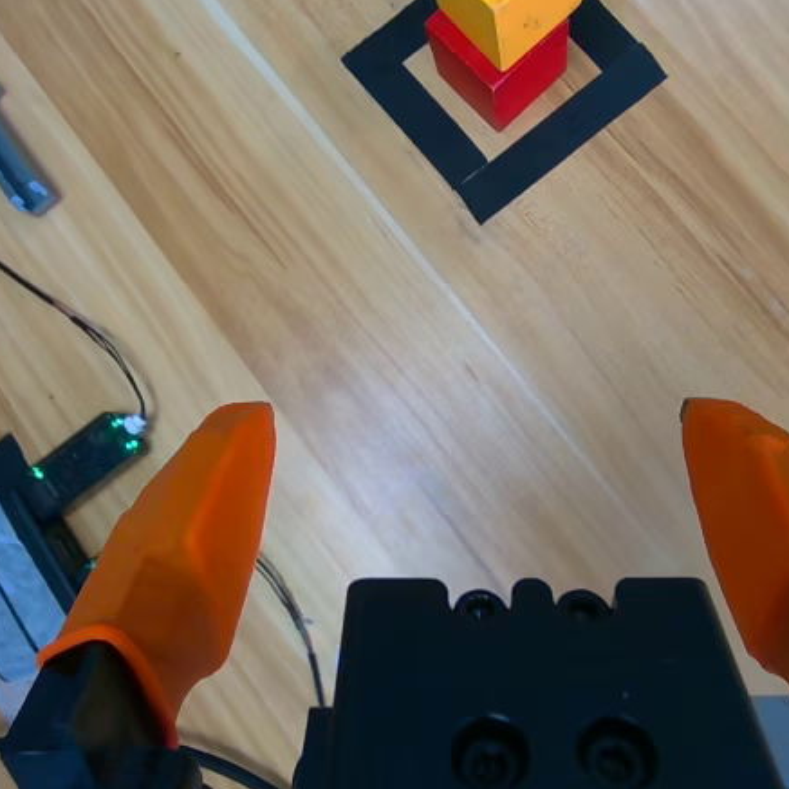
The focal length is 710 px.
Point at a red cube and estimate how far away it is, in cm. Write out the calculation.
Position in the image: (497, 94)
Edges: (436, 69), (559, 76)
Size in pixels = sqrt((559 - 436)^2 + (76 - 69)^2) = 123 px
Physical size ≈ 5.2 cm
Distance = focal length * physical size / size in pixels = 710 * 5.2 / 123 = 30.0 cm
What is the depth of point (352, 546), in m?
0.304
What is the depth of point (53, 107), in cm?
33.4
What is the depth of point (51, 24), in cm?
33.7
